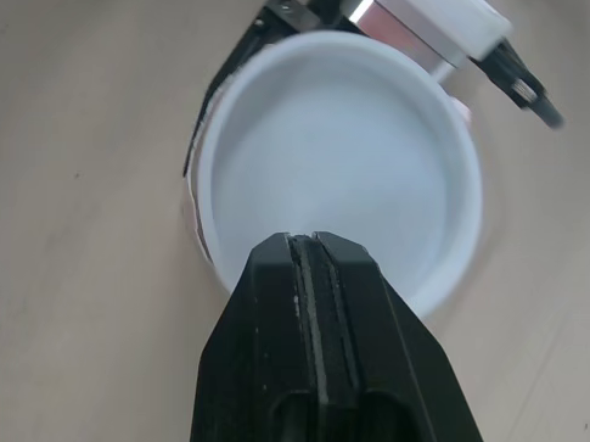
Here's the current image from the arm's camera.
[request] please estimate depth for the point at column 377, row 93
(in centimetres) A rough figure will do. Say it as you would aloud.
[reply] Twelve centimetres.
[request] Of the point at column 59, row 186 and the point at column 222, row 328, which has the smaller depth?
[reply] The point at column 222, row 328.
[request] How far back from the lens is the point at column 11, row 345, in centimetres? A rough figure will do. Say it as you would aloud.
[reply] Twenty centimetres.
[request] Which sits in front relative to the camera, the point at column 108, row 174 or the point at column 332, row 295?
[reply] The point at column 332, row 295.
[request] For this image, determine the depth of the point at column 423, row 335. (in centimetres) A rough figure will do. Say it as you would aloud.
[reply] Seven centimetres.
